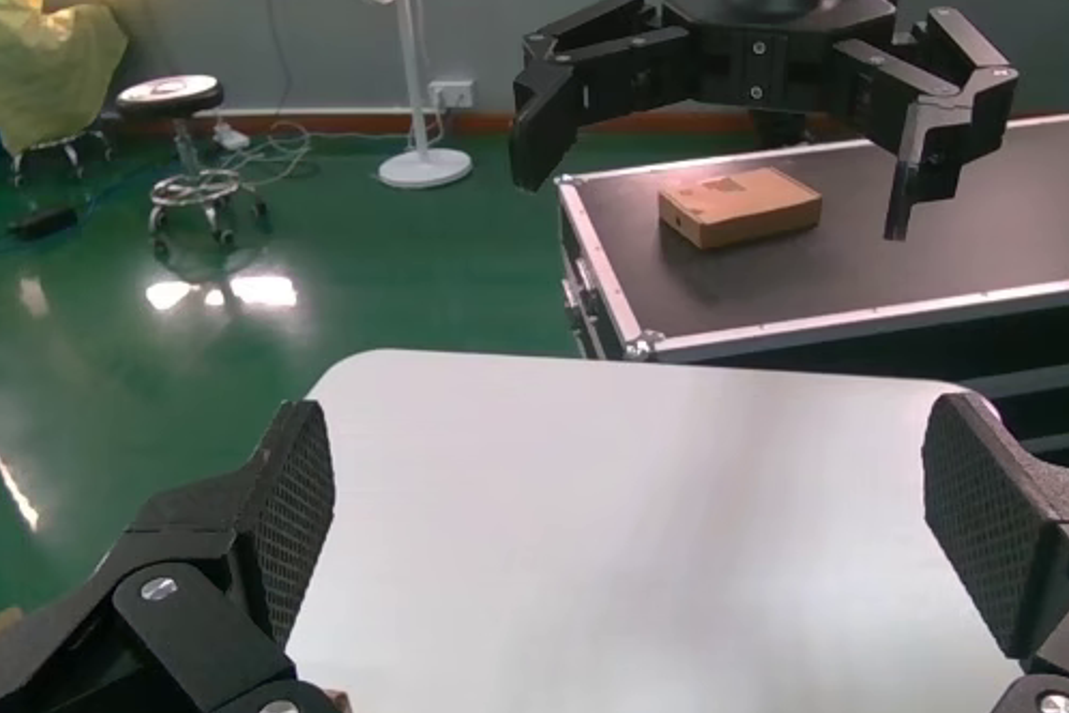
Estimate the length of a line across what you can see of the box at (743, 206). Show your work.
Real size ≈ 28.8 cm
Edges: (663, 224), (814, 191)
Size in the image = √((814 - 663)² + (224 - 191)²) = 155 px
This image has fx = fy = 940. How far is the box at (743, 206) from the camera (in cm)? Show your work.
Distance = focal length × real size / size in the image = 940 × 28.8 / 155 = 174.7 cm
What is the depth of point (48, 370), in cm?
250.1
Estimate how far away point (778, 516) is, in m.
0.681
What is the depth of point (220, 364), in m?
2.526
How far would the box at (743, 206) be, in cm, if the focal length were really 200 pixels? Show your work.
Distance = focal length × real size / size in the image = 200 × 28.8 / 155 = 37.2 cm
